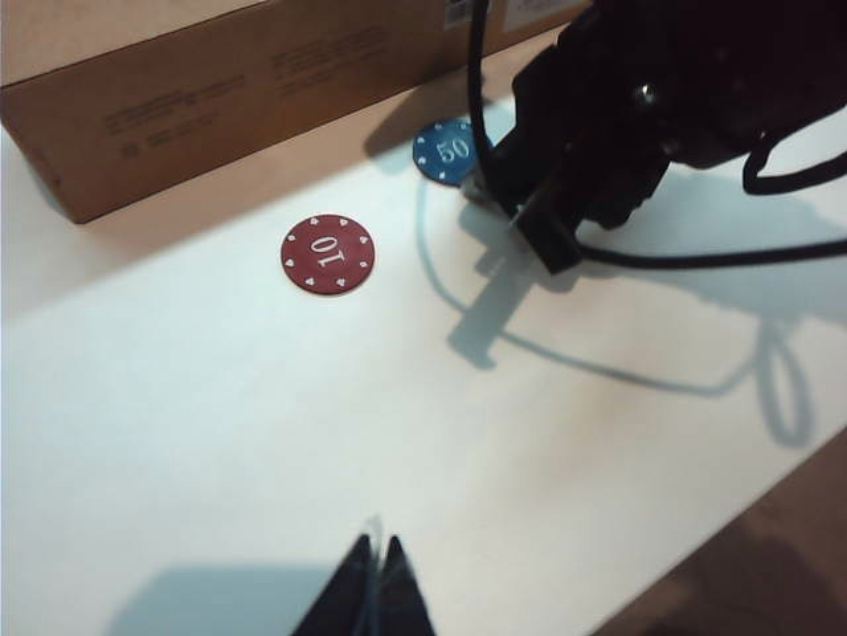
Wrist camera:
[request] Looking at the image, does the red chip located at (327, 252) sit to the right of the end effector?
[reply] No.
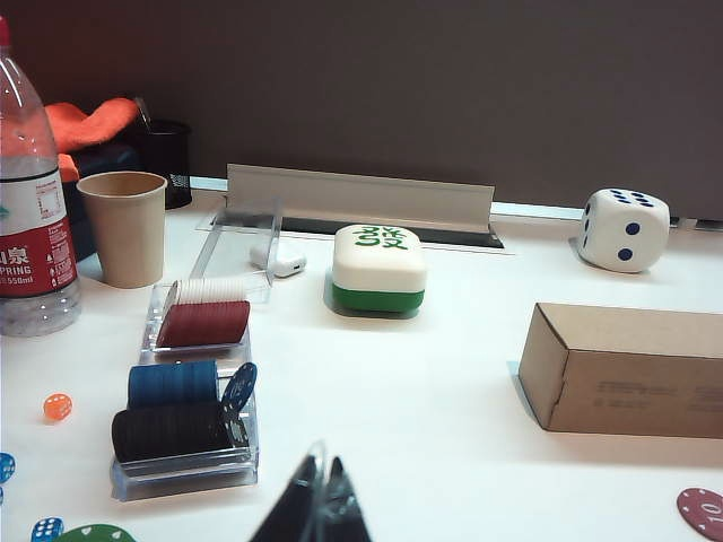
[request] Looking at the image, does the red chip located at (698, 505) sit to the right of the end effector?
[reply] Yes.
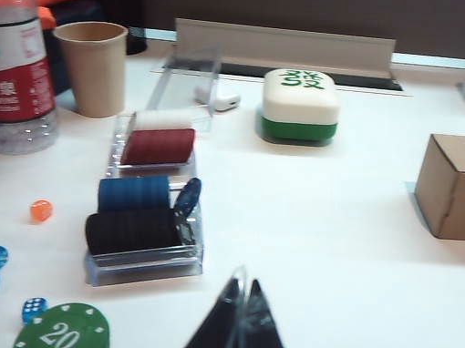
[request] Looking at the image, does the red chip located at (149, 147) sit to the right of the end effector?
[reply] No.
